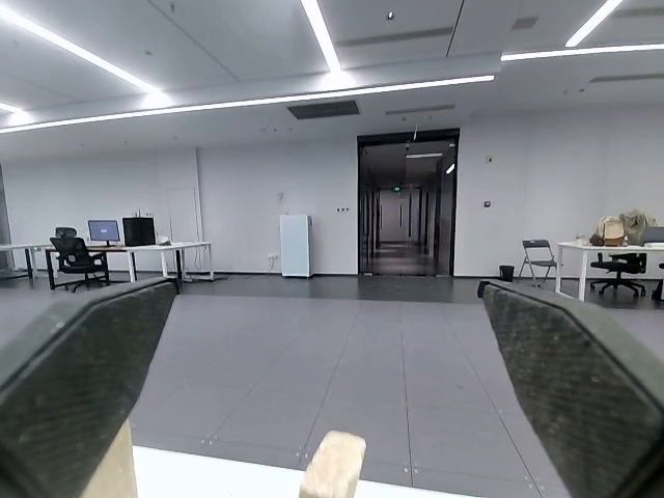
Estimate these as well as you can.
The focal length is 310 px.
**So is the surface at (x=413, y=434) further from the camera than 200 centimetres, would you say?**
No

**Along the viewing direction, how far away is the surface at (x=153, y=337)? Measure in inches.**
3.4

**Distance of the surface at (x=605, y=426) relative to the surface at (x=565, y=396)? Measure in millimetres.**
9

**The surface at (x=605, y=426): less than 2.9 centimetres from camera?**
No

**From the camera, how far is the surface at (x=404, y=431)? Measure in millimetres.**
1671

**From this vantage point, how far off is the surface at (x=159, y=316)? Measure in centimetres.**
8.8

